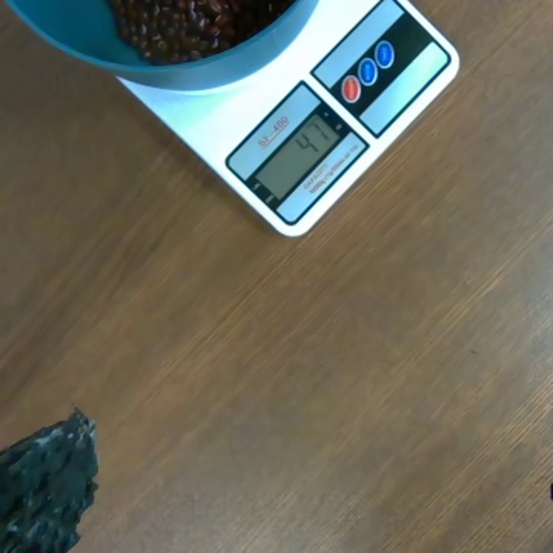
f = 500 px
How far into the scene is the scale display at (300, 157), counting from the camera?
A) 5.8 inches B) 11.6 inches C) 23.1 inches
Answer:
B)
Horizontal alignment with the scale display at (300, 157) requires moving which way, left or right?
A) right B) left
Answer:
B)
